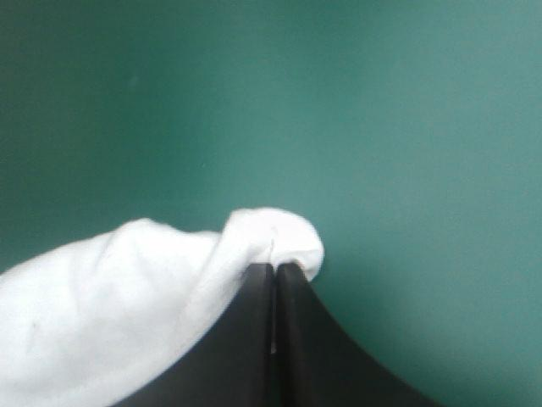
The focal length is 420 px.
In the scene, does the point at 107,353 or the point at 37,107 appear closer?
the point at 107,353

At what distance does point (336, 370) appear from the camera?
0.069 metres

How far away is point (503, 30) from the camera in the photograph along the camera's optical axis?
13.9cm

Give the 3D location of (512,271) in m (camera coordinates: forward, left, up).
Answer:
(0.121, -0.070, -0.025)

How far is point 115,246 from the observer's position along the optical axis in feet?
0.437

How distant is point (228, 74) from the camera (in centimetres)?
15.2

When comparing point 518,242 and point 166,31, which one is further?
point 166,31

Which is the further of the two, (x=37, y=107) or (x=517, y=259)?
(x=37, y=107)

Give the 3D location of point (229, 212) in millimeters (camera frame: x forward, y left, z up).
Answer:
(140, 14, -10)

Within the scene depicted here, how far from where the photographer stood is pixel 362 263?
0.423 ft

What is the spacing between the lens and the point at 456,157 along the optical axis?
0.432 feet

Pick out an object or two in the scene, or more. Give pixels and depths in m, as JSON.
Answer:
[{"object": "T-shirt", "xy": [128, 288], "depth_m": 0.129}]

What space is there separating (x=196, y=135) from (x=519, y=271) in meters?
0.110

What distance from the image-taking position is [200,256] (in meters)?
0.129

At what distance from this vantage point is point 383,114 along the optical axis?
0.139 metres

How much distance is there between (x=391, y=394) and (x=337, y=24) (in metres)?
0.124

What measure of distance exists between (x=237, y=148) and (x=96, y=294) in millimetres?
65

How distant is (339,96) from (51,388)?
132 millimetres
